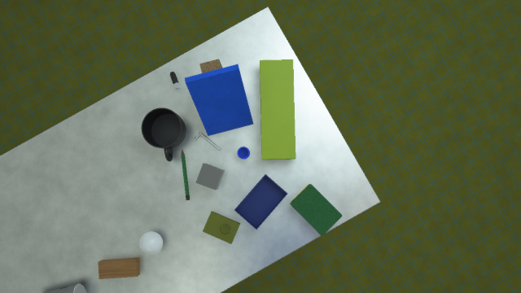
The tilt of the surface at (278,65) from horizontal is 0°.
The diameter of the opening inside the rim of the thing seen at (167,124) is 0.09 meters.
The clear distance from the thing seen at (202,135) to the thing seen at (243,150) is 0.04 meters.
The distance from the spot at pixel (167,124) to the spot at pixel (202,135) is 0.10 meters.
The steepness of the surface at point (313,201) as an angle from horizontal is 0°.
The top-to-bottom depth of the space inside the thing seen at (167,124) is 0.08 meters.
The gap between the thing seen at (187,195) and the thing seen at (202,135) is 0.04 meters.
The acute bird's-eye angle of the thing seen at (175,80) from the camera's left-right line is 69°.
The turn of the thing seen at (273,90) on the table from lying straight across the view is 89°.
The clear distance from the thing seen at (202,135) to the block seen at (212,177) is 0.04 meters.
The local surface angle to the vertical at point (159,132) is 90°.
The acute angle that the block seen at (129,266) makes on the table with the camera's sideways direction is 4°.
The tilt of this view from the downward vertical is 3°.
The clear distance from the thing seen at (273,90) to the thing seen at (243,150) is 0.03 meters.
